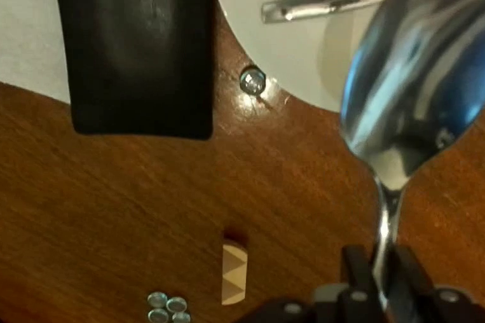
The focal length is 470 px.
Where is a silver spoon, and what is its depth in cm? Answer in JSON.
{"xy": [431, 56], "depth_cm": 12.6}
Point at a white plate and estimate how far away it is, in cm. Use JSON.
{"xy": [302, 51], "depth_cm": 33.7}
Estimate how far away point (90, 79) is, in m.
0.332
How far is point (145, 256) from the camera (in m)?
0.456
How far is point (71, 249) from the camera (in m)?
0.445
